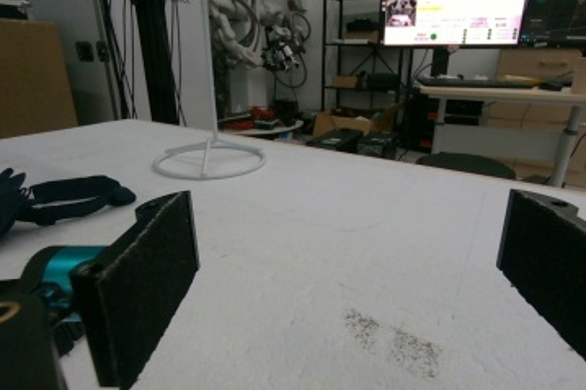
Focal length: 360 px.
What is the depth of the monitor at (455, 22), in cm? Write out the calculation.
Real size ≈ 58.8 cm
Edges: (381, 22), (519, 22)
Apparent size = 519 - 381 = 138 px
Distance from the camera = focal length * real size / apparent size = 360 * 58.8 / 138 = 153.4 cm
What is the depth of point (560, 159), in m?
1.66
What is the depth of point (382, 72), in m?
3.23
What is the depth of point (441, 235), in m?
0.28
